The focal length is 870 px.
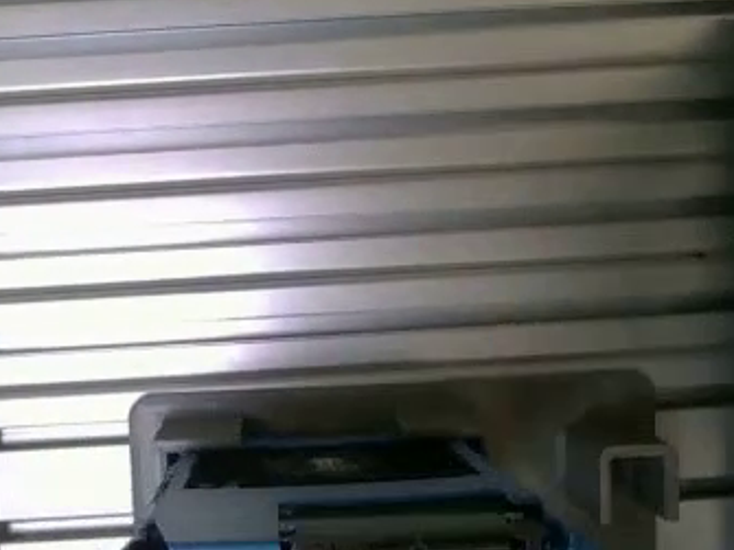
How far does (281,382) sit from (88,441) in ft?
0.276

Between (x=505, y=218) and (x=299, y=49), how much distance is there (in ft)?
0.355

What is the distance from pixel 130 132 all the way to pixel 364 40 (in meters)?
0.102

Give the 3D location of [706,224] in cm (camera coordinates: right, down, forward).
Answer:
(13.8, -2.0, 37.1)

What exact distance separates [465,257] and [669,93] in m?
0.106

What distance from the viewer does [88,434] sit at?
0.347 m

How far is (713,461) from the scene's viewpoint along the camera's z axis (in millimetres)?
377

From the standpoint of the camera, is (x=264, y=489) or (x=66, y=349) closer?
(x=264, y=489)

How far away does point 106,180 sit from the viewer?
34.4 centimetres

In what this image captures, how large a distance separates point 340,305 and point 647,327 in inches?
5.02

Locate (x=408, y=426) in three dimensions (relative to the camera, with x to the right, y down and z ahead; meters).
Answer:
(0.016, 0.061, 0.351)

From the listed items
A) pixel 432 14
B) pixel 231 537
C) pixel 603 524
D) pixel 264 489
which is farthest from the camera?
pixel 432 14

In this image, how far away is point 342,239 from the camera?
355 millimetres

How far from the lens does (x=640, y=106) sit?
0.366 metres

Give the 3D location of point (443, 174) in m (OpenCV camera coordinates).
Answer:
(0.030, -0.041, 0.358)

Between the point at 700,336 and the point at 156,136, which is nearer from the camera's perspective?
the point at 156,136

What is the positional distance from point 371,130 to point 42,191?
0.137m

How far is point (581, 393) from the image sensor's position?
0.365m

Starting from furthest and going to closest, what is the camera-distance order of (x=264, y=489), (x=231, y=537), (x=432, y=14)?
1. (x=432, y=14)
2. (x=264, y=489)
3. (x=231, y=537)

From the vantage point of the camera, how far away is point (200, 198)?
0.347m

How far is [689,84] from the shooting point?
36.8cm

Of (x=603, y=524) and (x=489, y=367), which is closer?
(x=603, y=524)

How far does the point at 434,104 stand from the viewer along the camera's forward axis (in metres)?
0.357
